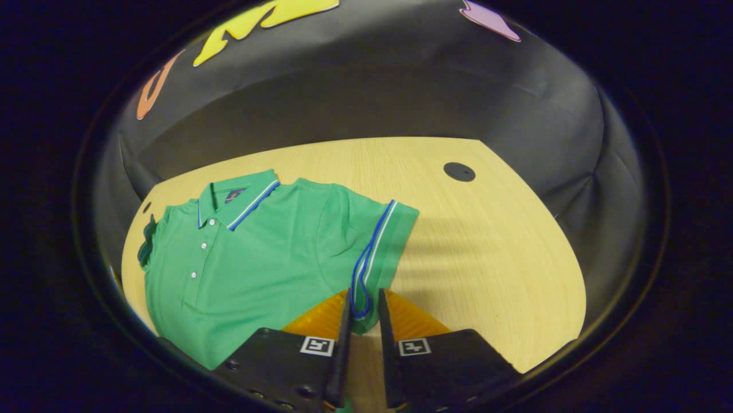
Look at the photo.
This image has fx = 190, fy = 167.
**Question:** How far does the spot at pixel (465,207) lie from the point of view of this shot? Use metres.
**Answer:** 0.210m

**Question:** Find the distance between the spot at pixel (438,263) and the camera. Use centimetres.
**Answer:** 15.7cm

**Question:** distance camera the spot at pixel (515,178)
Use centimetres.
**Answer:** 25.6cm

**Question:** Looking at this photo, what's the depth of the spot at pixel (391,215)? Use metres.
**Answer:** 0.202m

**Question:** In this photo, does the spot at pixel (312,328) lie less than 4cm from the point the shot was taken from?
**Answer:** no

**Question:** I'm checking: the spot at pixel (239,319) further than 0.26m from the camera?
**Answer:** no

